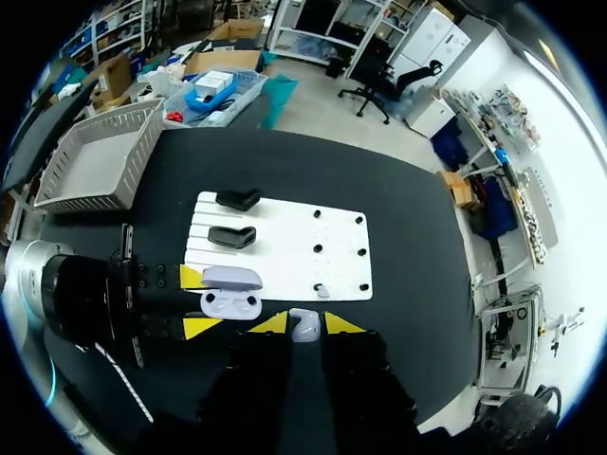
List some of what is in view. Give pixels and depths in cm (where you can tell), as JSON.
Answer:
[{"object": "pale earbud", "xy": [303, 326]}, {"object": "board", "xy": [285, 241], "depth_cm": 30.5}, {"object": "open case", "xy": [231, 302], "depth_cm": 14.3}]

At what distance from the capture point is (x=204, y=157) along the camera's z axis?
0.323m

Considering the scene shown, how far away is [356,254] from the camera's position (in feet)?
1.097

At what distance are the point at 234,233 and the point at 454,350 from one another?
55.8cm

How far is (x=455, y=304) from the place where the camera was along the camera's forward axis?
385 mm

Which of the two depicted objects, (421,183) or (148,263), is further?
(421,183)

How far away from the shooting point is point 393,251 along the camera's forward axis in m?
0.370

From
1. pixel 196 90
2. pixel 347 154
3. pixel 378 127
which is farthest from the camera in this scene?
pixel 378 127

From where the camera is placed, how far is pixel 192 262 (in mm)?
252

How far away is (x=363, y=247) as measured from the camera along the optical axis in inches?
13.52

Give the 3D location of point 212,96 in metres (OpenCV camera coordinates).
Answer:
(-0.312, -0.467, 0.481)

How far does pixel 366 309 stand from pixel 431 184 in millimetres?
438

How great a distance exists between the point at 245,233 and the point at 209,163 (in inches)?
7.00

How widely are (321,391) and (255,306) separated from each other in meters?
0.223

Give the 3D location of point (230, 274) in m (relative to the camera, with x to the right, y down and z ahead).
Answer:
(-0.056, 0.027, 0.138)

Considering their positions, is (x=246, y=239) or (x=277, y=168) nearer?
(x=246, y=239)

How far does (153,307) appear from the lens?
0.216 metres

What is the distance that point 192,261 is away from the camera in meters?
0.253
